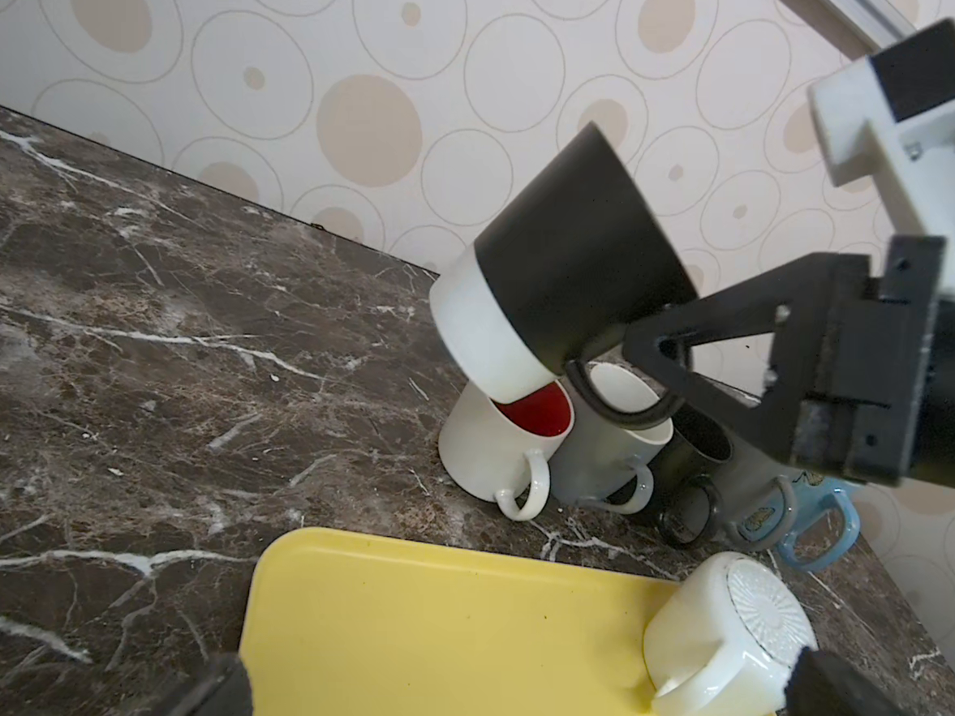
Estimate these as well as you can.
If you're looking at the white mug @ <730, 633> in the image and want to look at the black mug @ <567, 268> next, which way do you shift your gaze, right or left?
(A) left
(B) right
A
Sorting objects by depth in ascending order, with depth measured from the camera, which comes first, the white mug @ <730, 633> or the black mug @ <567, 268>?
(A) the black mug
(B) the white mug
A
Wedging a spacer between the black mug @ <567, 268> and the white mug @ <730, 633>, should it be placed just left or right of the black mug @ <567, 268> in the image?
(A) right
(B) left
A
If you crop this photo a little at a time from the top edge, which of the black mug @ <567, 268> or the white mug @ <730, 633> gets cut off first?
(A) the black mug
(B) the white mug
A
